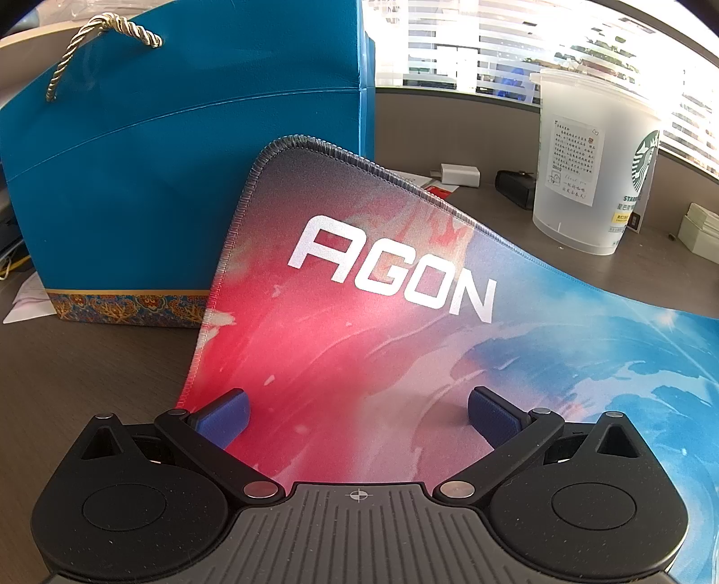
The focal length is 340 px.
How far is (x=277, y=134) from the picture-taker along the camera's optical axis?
123mm

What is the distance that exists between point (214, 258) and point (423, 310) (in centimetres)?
11.6

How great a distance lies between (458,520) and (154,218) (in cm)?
17.8

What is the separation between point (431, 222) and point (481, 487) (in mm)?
131

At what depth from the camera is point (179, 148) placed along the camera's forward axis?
124 millimetres

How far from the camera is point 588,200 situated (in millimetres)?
254

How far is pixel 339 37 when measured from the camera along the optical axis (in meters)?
0.096

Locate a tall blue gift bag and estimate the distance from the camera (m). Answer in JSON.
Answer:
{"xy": [180, 157], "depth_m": 0.127}

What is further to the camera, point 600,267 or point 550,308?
point 600,267

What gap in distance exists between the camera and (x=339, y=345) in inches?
6.90

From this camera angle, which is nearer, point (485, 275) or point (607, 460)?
point (607, 460)

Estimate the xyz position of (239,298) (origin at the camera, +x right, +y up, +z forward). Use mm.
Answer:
(-58, 6, 153)

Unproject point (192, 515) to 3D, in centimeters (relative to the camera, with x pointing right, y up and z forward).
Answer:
(-3.2, -3.9, 4.9)

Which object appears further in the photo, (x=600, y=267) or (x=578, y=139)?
(x=600, y=267)

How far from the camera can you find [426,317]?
0.187 metres

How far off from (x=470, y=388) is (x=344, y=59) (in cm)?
16.0

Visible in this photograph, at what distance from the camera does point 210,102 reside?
0.112 meters

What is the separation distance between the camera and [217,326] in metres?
0.157
